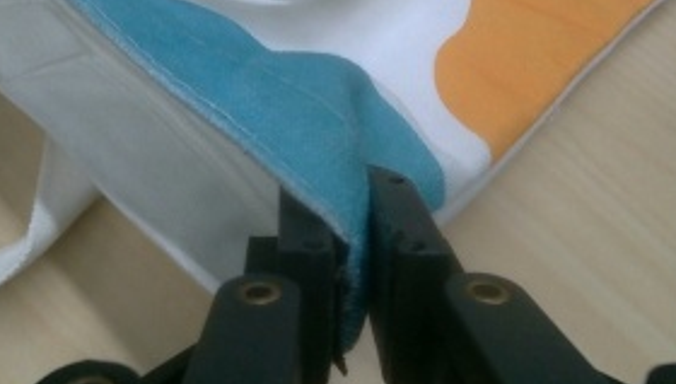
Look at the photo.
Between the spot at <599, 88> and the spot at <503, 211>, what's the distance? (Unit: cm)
My estimate is 8.3 cm.
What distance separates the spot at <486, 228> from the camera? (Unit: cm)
I'd say 19.7 cm.
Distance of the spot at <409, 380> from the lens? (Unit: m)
It's roughly 0.083 m from the lens.
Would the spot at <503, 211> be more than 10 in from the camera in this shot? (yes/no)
no
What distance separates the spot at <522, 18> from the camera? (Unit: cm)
I'd say 22.7 cm.
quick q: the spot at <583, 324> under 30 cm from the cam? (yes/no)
yes
